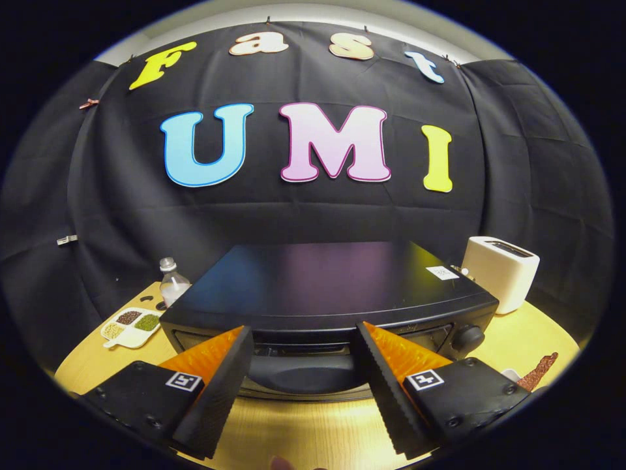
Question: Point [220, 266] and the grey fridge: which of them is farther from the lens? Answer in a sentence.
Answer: I'd need a view that shows the grey fridge, and this one doesn't.

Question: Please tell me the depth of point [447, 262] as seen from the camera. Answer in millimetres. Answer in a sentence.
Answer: Point [447, 262] sits about 787 mm away.

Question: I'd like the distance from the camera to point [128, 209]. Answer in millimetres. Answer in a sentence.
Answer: I'd estimate 521 mm.

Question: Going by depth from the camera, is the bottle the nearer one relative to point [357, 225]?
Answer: Yes.

